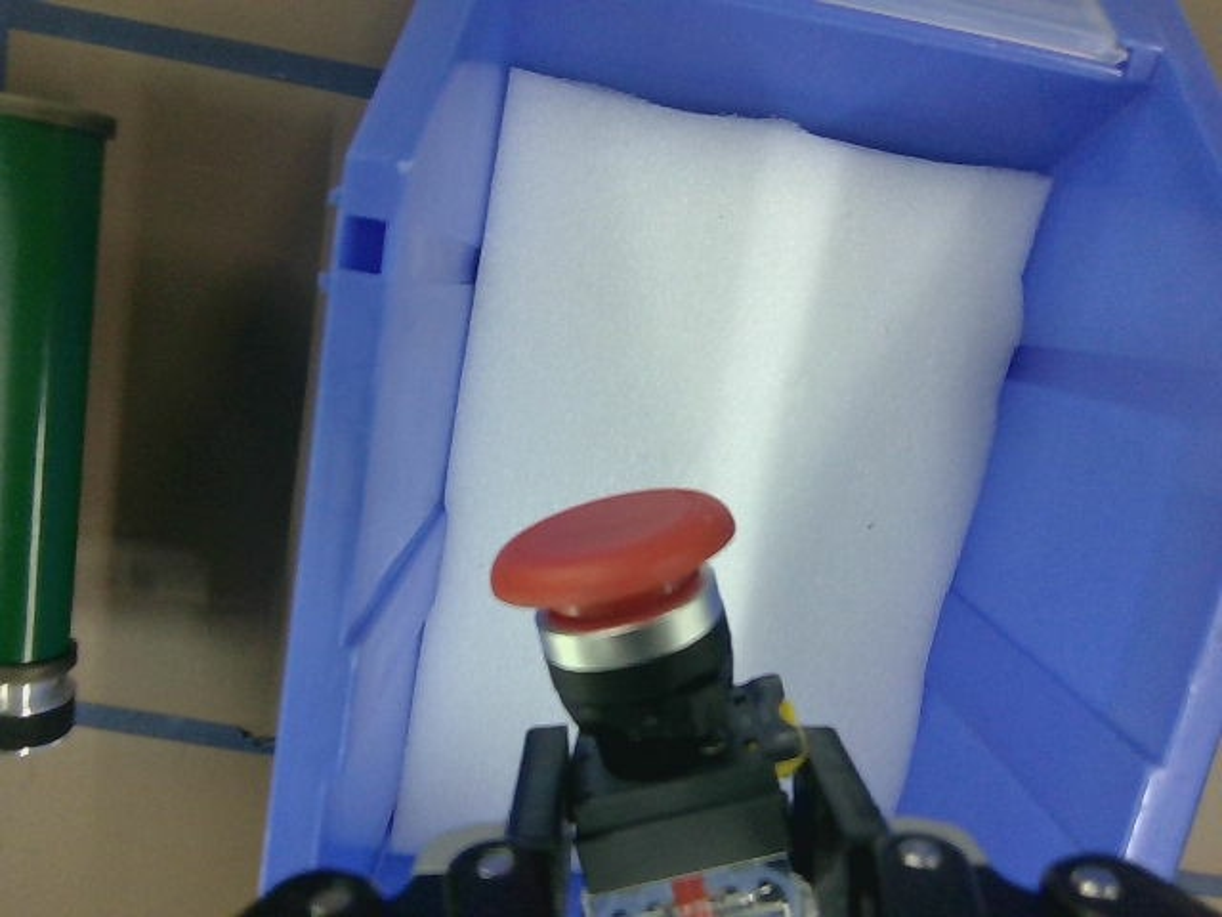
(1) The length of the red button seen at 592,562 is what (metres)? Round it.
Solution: The longest side of the red button seen at 592,562 is approximately 0.04 m.
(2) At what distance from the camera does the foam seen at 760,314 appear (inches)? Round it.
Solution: The foam seen at 760,314 is at a depth of 11 in.
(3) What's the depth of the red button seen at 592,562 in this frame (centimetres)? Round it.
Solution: In camera coordinates, the red button seen at 592,562 has a depth of 13 cm.
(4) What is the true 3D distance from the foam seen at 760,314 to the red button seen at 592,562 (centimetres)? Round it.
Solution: The actual distance between the foam seen at 760,314 and the red button seen at 592,562 is close to 18 cm.
